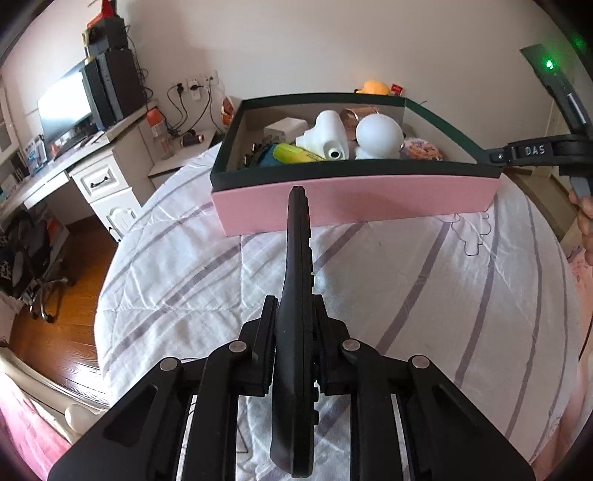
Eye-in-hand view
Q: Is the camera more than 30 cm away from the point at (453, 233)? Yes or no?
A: No
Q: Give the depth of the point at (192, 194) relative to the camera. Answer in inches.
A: The point at (192, 194) sits about 9.0 in away.
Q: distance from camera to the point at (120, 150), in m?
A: Depth: 0.663 m.
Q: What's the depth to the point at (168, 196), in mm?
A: The point at (168, 196) sits about 232 mm away.
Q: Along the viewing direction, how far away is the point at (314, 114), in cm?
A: I'd estimate 31.7 cm.
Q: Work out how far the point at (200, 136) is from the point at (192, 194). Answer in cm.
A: About 96.6 cm.
